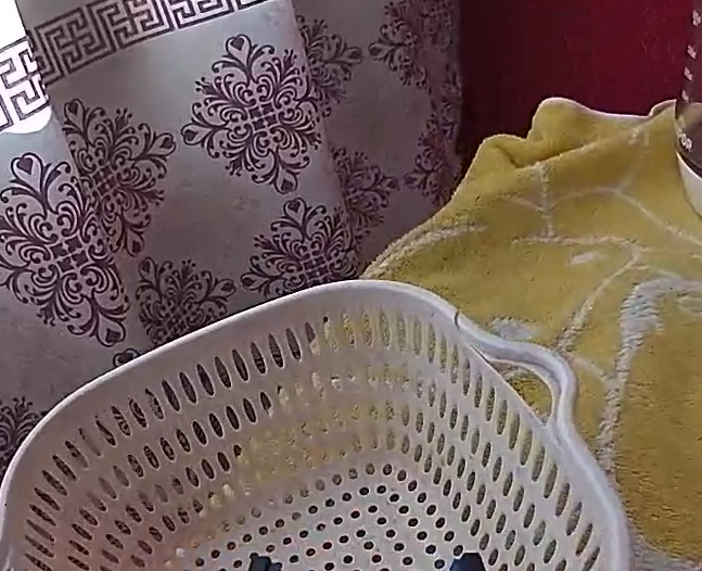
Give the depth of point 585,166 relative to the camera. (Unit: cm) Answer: About 38.9 cm
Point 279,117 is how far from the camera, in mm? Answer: About 567 mm
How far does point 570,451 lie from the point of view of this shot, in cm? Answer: About 16.5 cm
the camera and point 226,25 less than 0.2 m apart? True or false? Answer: False
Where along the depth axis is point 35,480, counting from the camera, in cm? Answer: About 20.1 cm
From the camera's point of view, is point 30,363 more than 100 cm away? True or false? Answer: False
